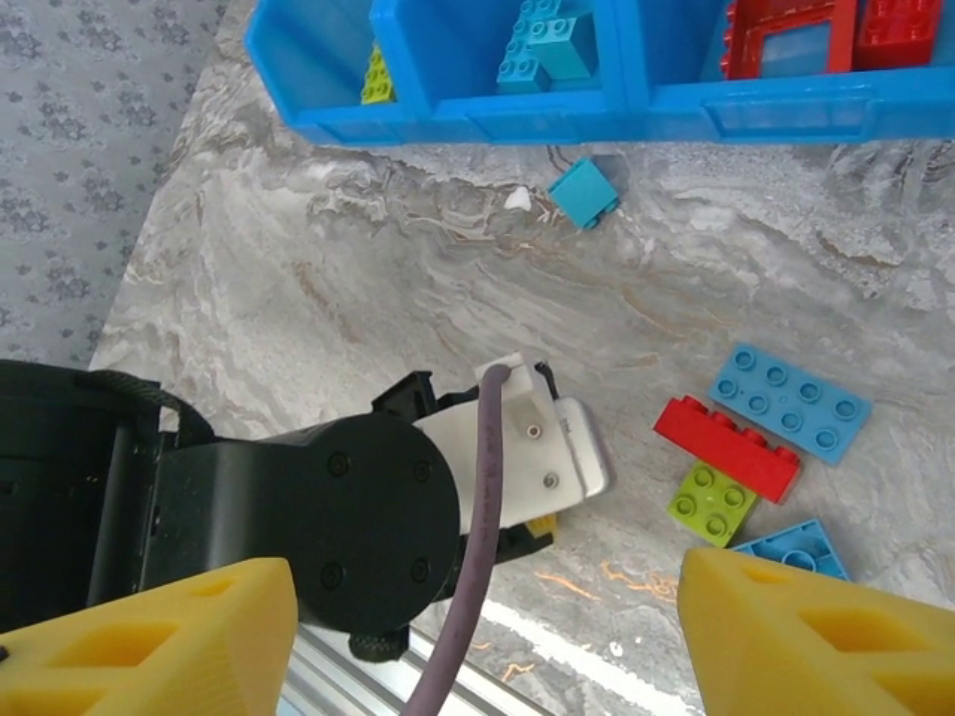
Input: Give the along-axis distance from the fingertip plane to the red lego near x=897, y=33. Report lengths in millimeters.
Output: 252 millimeters.
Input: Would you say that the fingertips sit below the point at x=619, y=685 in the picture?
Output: No.
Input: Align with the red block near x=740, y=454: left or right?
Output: Right.
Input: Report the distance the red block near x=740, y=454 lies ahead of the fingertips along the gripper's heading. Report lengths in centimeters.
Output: 15.0 centimeters.
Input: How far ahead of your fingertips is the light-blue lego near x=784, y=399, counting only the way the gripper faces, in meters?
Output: 0.166 meters.
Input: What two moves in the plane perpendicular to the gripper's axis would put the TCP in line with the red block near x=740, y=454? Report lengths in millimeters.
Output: Right by 118 millimeters and down by 80 millimeters.
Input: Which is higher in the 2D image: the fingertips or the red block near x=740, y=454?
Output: The red block near x=740, y=454.
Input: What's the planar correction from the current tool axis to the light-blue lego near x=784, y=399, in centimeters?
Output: Right by 14.2 centimeters and down by 6.0 centimeters.
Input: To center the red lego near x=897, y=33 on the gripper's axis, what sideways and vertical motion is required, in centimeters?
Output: Right by 20.3 centimeters and up by 9.5 centimeters.
